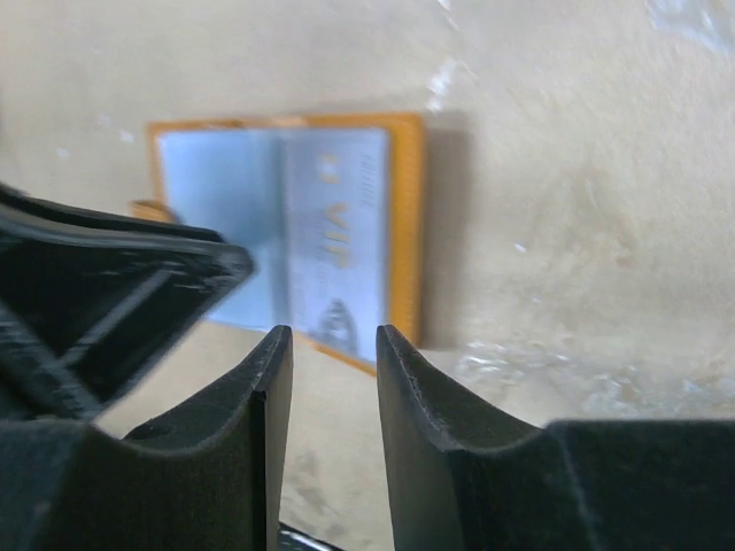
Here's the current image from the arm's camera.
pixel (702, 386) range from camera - 0.163 meters
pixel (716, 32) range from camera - 0.140 meters
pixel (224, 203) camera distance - 0.228 meters
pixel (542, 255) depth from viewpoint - 0.178 meters
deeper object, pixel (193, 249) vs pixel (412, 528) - pixel (193, 249)
